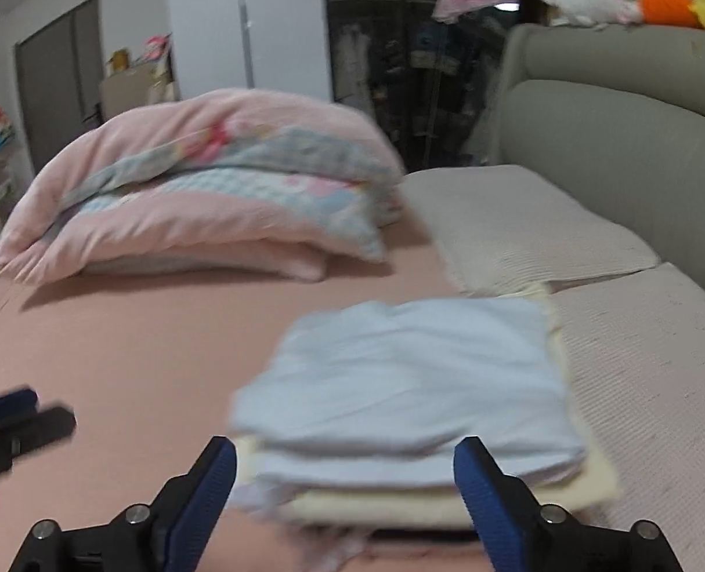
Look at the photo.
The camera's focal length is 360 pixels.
nearer to lens (the point at 362,531 / the point at 90,248) = point at 362,531
the point at 643,369 camera range (inches) = 11.6
lens-to-point at 135,159 distance (inches) = 20.7
